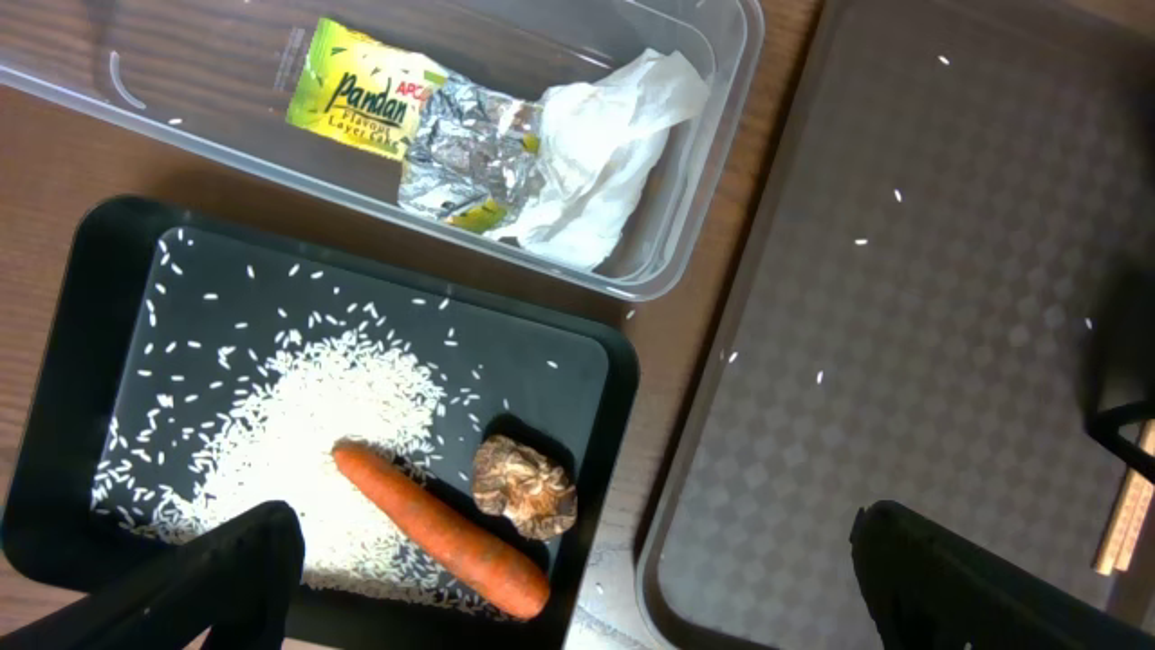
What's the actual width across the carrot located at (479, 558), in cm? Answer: 2.4 centimetres
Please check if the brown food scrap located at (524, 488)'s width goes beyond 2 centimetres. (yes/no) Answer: Yes
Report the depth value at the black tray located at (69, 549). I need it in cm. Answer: 29.2 centimetres
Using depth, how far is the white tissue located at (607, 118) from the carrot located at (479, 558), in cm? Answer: 23.0 centimetres
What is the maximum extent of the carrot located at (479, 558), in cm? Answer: 13.6 centimetres
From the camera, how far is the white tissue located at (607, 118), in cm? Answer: 28.2 centimetres
